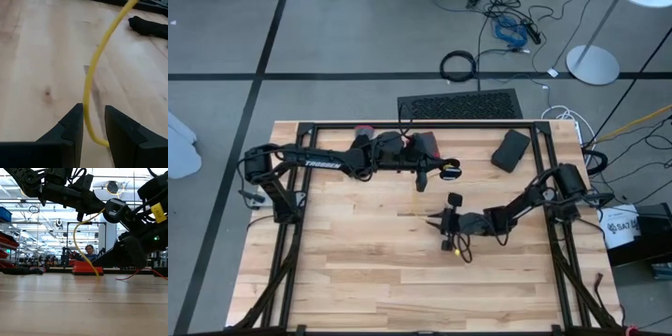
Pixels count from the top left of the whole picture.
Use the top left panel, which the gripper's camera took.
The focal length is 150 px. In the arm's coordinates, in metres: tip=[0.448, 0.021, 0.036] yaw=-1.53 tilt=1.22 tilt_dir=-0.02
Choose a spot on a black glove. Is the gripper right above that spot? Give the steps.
Black glove: pixel (154, 28)
Going straight down, the gripper lands at: (84, 138)
Offset right in the image ≈ 0.169 m
Offset up in the image ≈ 0.284 m
Image right, in the arm's axes = (cos(yaw), sin(yaw)) = (cos(-1.53), sin(-1.53)) = (0.041, -0.999)
Image up, in the arm's axes = (-sin(yaw), cos(yaw)) = (0.999, 0.041)
Move = offset right × image right + offset up × image up = 0.169 × (0.041, -0.999) + 0.284 × (0.999, 0.041) = (0.291, -0.157) m
Goal = tip + move = (0.448, 0.021) + (0.291, -0.157) = (0.739, -0.136) m
Length of the move = √(0.291² + (-0.157)²) = 0.331 m
Lined up (within 0.02 m)? 0.331 ≥ 0.02, so no
